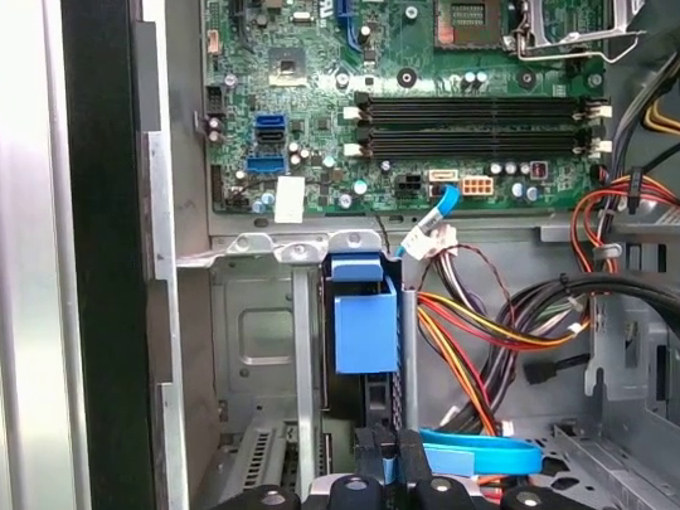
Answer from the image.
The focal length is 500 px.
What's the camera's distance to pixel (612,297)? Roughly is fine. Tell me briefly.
Maybe 27 cm.

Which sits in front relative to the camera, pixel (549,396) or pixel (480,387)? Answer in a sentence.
Pixel (480,387) is the nearer one.

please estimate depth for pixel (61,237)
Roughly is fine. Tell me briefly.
Maybe 32 cm.

